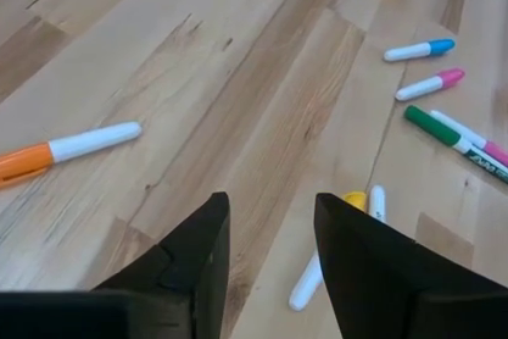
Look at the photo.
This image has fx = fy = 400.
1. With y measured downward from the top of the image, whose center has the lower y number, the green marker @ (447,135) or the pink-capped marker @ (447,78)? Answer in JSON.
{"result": "the pink-capped marker"}
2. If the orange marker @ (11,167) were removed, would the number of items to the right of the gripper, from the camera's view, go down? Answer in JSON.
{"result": "no"}
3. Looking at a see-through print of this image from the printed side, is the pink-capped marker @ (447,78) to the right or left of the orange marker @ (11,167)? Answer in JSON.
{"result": "right"}
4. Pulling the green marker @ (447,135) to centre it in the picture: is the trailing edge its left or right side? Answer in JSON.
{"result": "right"}
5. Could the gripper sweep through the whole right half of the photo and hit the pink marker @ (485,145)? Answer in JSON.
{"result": "yes"}
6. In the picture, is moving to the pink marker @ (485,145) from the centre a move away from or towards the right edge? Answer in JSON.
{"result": "towards"}
